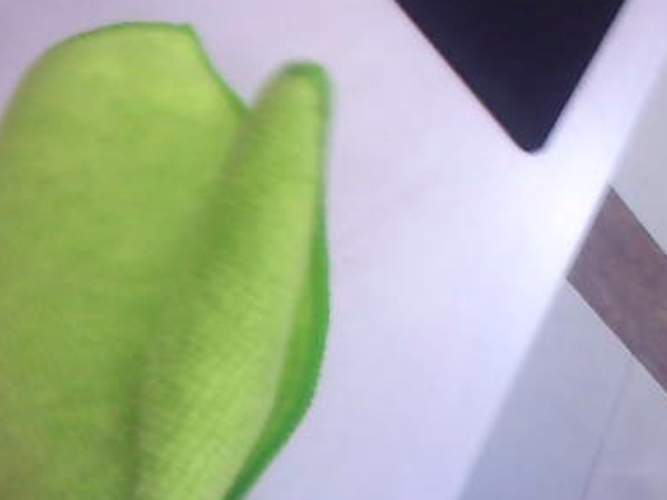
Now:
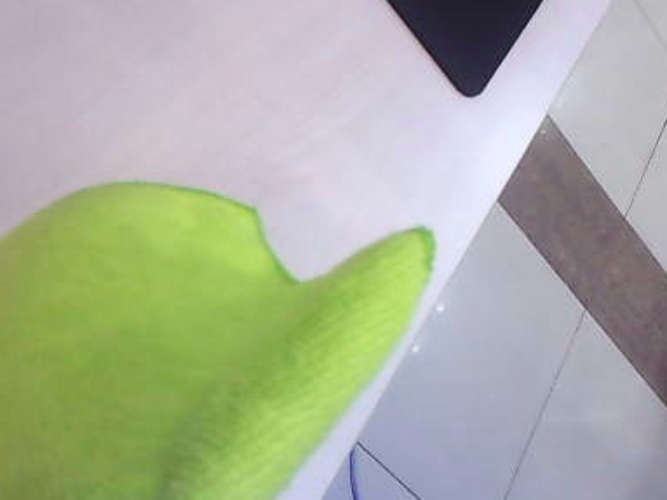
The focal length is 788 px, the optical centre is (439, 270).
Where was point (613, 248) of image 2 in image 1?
[659, 290]
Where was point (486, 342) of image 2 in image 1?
[531, 396]
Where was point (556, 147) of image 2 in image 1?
hidden
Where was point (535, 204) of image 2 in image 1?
hidden
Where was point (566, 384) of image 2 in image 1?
[617, 437]
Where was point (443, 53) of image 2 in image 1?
[497, 106]
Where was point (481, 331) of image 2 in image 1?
[525, 385]
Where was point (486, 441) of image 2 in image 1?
out of view
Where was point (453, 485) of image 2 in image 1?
out of view
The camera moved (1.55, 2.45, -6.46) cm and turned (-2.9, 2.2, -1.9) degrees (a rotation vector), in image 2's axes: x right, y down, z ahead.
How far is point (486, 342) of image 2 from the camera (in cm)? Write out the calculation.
Same point in image 1: (531, 396)
Lens distortion: small
Without the rotation = (531, 396) rotated by (2.9, -2.2, 1.9) degrees = (496, 357)
Shift in y = 357 - 342 = 15 px
Pixels from centre = 357 - 270 = 87 px
Depth = (focal length * move down - pixels from centre * move ahead) / shift = (788 * 2.45 - 87 * (-6.46)) / 15 = (1930.6 - (-562.02)) / 15 = 2492.62 / 15 = 166.2 cm
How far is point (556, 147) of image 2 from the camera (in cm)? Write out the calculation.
Same point in image 1: hidden, so can't triangulate
Depth ~ 191.3 cm
